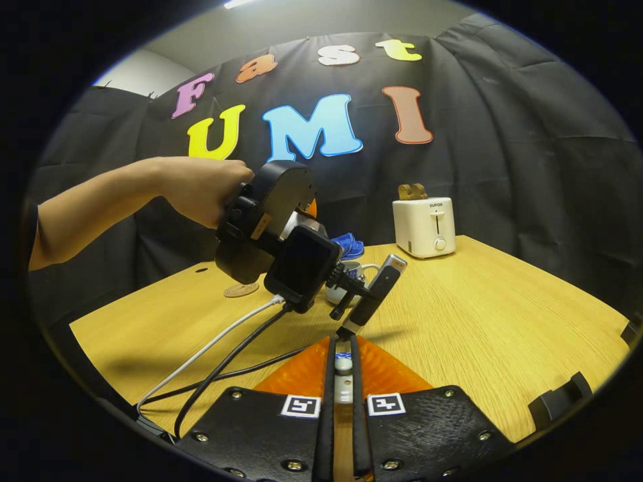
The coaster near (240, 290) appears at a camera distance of 47.4 centimetres.
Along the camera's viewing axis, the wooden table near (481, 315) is 20.5 centimetres out.
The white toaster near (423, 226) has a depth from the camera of 47.3 centimetres.
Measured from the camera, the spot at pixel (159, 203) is 76.2 centimetres away.
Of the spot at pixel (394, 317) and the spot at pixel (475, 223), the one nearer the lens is the spot at pixel (394, 317).
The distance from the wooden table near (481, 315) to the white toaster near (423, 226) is 31.0 centimetres.
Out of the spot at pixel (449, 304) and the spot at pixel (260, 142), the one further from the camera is the spot at pixel (260, 142).
